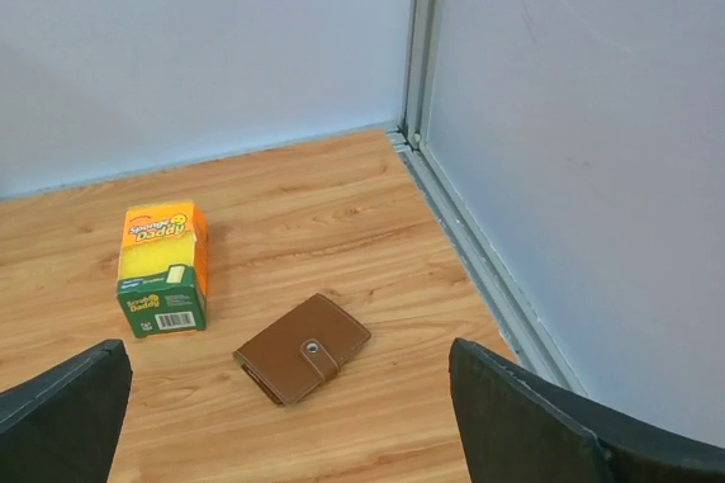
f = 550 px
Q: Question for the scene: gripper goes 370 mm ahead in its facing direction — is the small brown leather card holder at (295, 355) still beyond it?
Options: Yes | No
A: No
